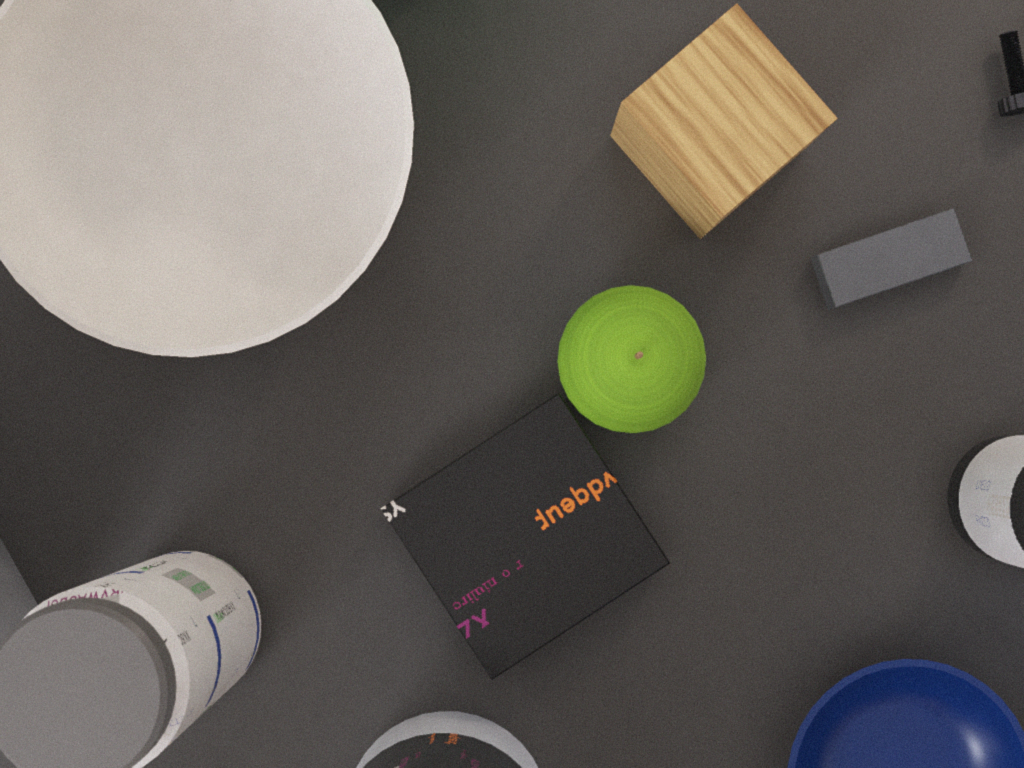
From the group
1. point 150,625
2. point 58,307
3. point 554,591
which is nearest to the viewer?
point 150,625

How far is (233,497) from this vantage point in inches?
22.52

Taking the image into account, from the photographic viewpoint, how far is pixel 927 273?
1.838ft

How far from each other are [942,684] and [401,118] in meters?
0.324

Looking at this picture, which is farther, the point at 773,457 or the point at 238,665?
the point at 773,457

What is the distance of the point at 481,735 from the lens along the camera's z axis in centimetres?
53.7

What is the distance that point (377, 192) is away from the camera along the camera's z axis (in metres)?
0.543

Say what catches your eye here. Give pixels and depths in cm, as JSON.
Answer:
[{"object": "block", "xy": [719, 121], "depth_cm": 51.6}, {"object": "bolt", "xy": [1013, 75], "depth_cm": 56.5}]

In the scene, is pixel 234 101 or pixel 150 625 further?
pixel 234 101

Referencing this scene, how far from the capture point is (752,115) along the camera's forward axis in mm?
516

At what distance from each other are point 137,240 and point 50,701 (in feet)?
0.721

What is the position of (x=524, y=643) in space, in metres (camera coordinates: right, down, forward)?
(0.005, 0.107, 0.543)

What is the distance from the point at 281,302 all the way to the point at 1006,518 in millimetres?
300

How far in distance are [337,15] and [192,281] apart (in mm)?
128

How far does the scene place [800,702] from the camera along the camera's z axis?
56.9cm

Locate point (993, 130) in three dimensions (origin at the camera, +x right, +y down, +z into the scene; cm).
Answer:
(21.1, -11.1, 57.6)

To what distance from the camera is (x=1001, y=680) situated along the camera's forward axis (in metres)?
0.569

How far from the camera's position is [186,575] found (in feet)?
1.660
